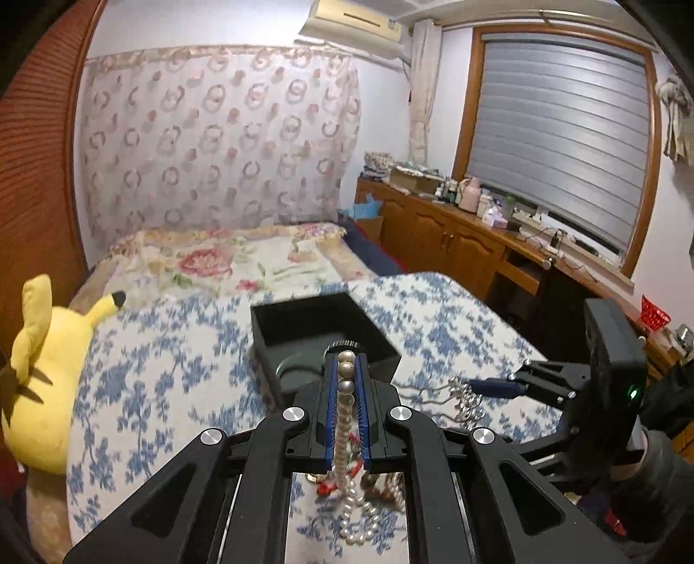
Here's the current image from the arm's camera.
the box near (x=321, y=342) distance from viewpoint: 0.344 metres
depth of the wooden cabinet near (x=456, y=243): 1.493 metres
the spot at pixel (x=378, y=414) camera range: 0.080 metres
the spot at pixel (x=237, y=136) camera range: 1.612 metres
